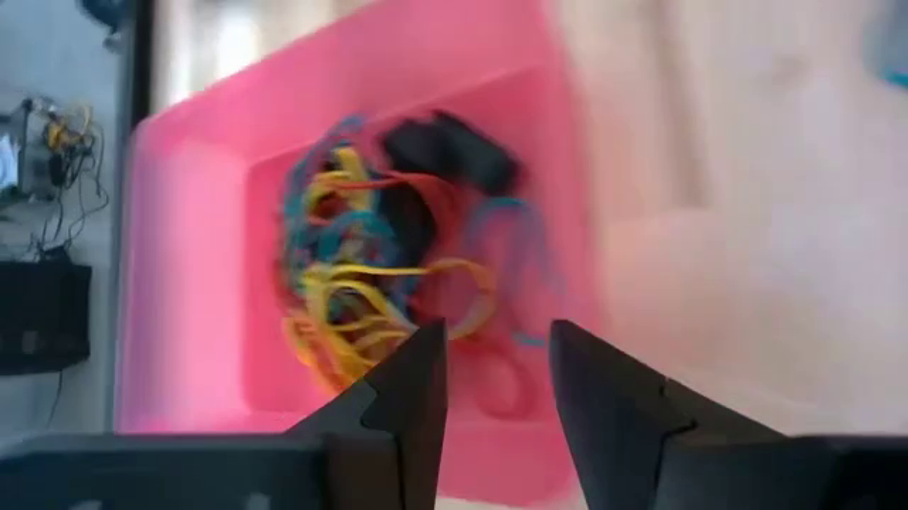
1. Relative to the claw's center line in the wrist camera, how far up or down is the bright pink translucent bin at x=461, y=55, in m? Just the number. Use signs: + is up.
0.072
2. What's the approach-axis offset to the bright pink translucent bin from the fingertips, in m? Just the number.
0.137
